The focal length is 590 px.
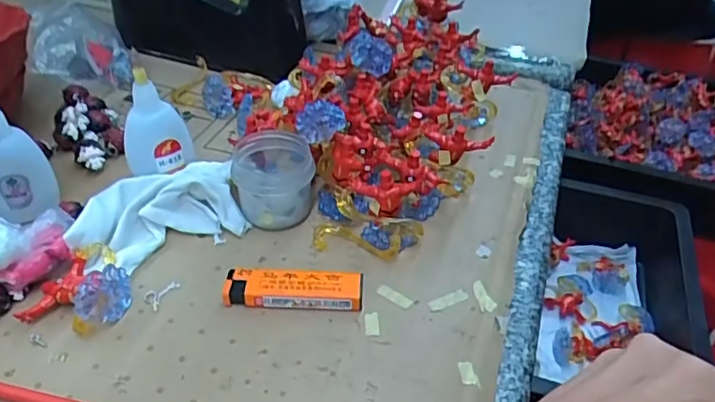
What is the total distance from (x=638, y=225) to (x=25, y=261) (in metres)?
0.643

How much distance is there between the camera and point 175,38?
0.660 m

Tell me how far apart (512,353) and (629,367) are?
4.88 inches

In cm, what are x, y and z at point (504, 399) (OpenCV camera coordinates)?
(7.8, 10.5, 31.4)

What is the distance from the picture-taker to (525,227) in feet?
1.367

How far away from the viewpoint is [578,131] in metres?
0.867

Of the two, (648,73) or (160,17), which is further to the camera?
(648,73)

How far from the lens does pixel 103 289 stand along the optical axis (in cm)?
33.3

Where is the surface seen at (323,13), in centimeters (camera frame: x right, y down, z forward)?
(-3.5, -18.9, 59.6)

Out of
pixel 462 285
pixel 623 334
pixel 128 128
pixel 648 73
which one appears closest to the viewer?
pixel 462 285

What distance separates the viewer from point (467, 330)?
33.7cm

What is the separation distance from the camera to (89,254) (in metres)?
0.362

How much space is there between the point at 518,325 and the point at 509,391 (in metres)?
0.046

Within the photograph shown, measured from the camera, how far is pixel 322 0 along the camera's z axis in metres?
0.597

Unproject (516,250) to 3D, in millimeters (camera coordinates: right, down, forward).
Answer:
(106, 33, 394)

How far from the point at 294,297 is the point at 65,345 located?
12.7 cm

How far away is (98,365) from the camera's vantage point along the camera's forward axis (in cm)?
31.5

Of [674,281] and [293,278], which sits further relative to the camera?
[674,281]

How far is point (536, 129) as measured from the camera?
1.675ft

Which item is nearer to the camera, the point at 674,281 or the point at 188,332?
the point at 188,332

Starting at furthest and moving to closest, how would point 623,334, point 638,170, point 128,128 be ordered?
point 638,170 → point 623,334 → point 128,128

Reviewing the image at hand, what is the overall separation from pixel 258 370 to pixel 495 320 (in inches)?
5.42

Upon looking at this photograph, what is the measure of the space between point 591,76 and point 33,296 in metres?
0.853
